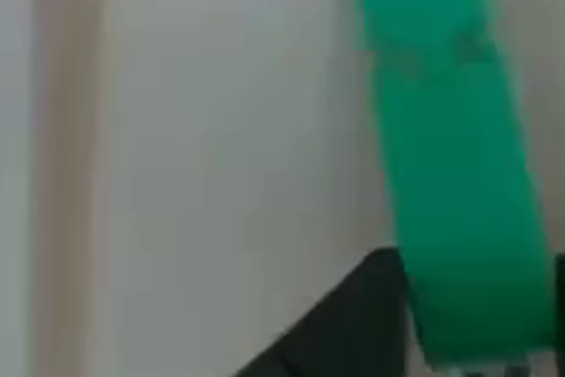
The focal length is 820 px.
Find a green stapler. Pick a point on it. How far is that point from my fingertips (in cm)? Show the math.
Where the fingertips would meet: at (487, 289), depth ~ 10.9 cm
Green stapler: at (425, 64), depth ~ 9.7 cm
Ahead = object depth - fingertip depth = 9.7 - 10.9 = -1.2 cm
Right of the fingertips ~ -0.8 cm
Down from the fingertips ~ -2.9 cm
Total distance = sqrt(ahead**2 + right**2 + down**2) = sqrt((-1.2)**2 + (-0.8)**2 + (-2.9)**2) = 3.2 cm
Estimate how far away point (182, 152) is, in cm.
11.8
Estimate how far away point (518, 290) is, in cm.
9.3
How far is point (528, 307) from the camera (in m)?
0.093
